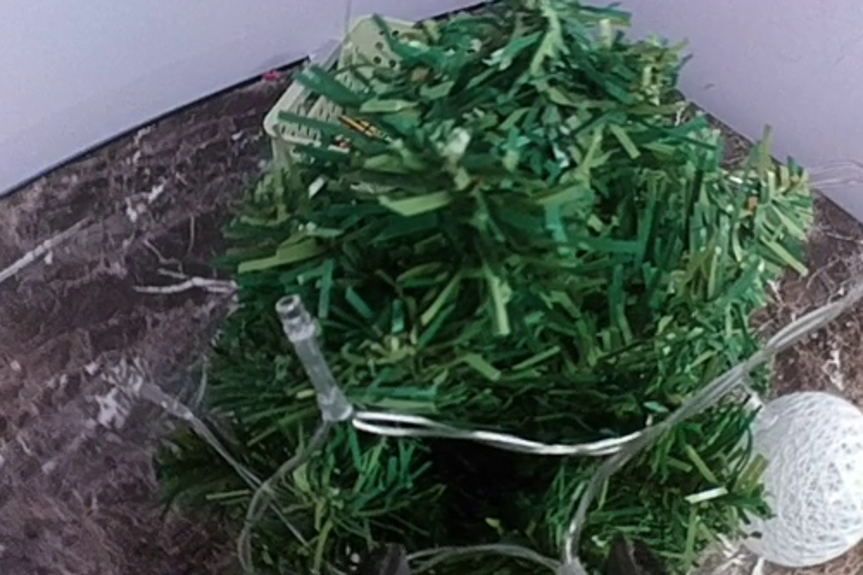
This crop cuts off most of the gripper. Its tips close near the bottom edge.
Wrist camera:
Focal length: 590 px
**In this picture, the white ball at (825, 479) is left of the gripper or right?**
right

**Determine the axial distance between the fingertips and the white ball at (825, 479).**
~3.1cm

